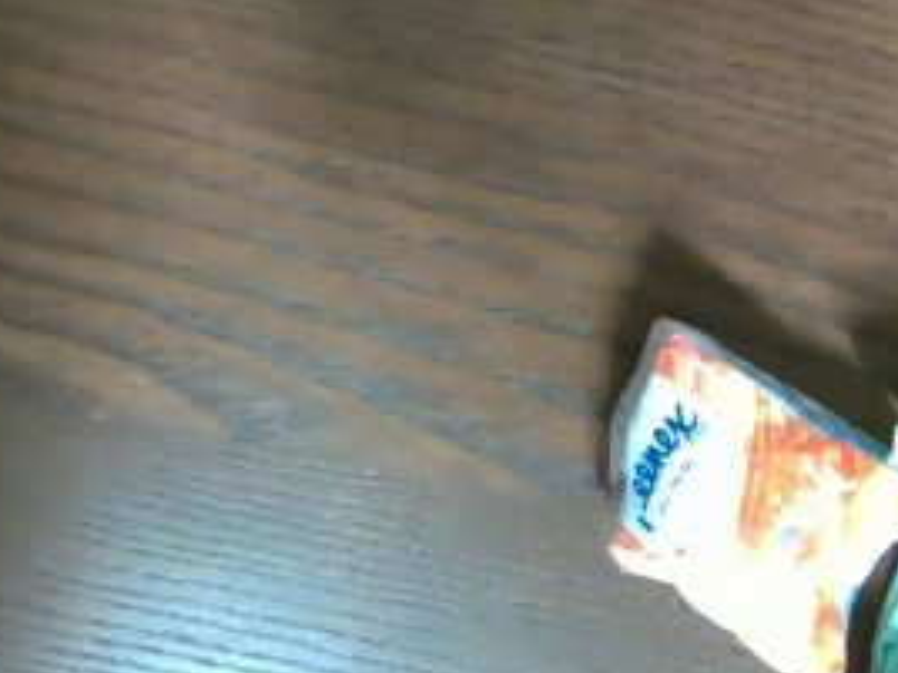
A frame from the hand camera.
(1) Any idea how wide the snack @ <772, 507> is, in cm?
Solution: About 5.7 centimetres, judging by the image.
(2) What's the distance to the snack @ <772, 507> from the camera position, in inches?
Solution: Around 8.5 inches.
